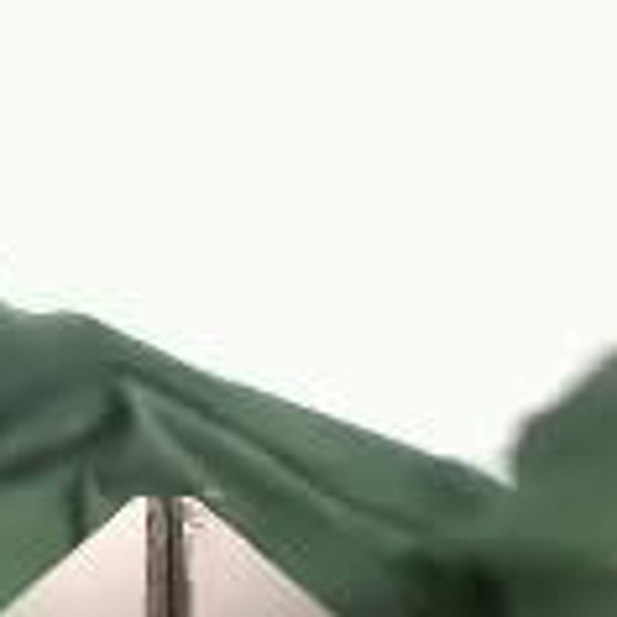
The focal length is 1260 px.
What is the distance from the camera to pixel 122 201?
1.793 ft

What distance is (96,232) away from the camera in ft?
1.759

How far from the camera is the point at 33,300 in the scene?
51.1 centimetres

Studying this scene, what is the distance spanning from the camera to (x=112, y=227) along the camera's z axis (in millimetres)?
541

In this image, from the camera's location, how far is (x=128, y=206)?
54.7 cm
